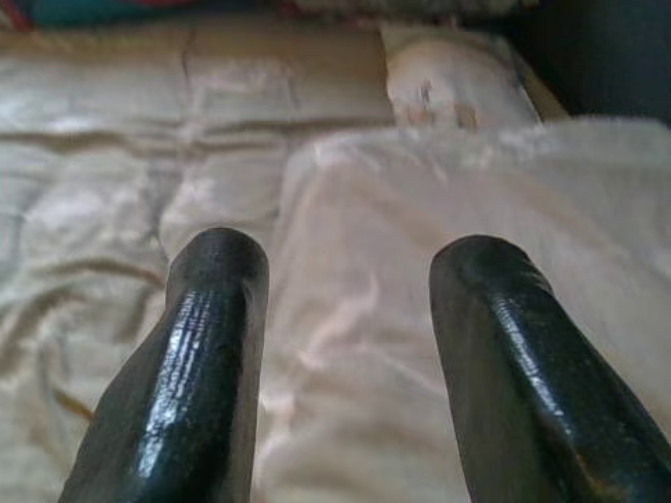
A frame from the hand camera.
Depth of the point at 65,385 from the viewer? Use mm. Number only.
426

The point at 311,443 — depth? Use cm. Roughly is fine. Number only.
28

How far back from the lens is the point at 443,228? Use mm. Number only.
391

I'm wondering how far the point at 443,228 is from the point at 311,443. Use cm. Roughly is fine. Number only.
18

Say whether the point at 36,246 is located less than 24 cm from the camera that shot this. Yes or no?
No.

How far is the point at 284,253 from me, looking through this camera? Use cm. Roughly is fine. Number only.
45

